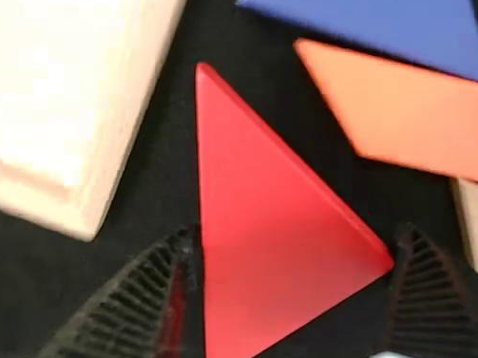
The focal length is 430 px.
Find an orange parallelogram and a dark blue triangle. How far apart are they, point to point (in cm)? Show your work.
Orange parallelogram: at (412, 114), depth ≈ 11.5 cm
Dark blue triangle: at (379, 9), depth ≈ 10.4 cm
Gap in the image plane ≈ 2.7 cm
Depth gap = 11.5 − 10.4 = 1.1 cm
Distance = √(gap in the image plane² + depth gap²) = √(2.7² + 1.1²) = 2.9 cm
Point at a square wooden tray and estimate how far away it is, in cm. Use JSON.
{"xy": [38, 71], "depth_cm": 11.7}
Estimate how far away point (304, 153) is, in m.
0.128
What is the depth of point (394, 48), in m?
0.108
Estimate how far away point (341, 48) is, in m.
0.115
